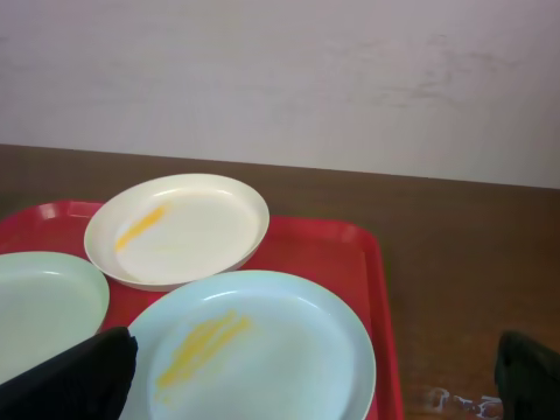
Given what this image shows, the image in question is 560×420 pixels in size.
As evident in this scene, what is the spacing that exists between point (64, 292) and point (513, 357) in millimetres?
373

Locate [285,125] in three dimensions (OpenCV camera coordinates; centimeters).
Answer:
(1.0, -13.4, 60.0)

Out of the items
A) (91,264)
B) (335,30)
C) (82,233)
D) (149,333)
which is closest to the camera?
(149,333)

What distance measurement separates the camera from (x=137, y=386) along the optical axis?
27.3cm

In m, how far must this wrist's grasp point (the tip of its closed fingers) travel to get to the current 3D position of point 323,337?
0.225

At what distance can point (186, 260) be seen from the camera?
1.308 feet

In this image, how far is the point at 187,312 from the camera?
33.1 centimetres

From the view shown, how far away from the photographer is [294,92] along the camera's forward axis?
0.574 m

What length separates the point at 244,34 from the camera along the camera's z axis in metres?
0.547

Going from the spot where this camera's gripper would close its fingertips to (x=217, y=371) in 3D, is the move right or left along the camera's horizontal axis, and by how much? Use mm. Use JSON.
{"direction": "left", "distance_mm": 53}

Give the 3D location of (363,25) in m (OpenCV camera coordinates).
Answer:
(0.117, -0.258, 0.516)

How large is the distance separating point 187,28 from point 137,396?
1.598 feet

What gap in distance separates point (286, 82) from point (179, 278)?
0.340m

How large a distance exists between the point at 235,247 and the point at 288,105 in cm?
27.3

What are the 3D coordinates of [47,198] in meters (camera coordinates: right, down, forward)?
(-0.304, -0.015, 0.522)

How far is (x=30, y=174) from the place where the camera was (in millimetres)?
587

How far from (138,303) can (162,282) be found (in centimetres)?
3.0

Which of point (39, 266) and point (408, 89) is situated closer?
point (39, 266)

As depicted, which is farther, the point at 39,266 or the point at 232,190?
the point at 232,190

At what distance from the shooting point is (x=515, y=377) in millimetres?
81

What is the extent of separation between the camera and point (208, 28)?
0.552 metres

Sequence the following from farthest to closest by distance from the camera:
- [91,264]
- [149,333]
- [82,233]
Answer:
1. [82,233]
2. [91,264]
3. [149,333]

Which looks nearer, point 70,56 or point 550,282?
point 550,282

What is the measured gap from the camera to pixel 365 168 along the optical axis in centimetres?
61.3

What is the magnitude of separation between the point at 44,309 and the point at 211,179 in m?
0.225

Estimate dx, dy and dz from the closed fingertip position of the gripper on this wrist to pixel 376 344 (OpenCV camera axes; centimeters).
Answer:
(7.0, 7.4, 20.6)

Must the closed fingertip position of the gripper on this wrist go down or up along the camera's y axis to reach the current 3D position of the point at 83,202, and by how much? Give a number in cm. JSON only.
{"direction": "up", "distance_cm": 4.4}
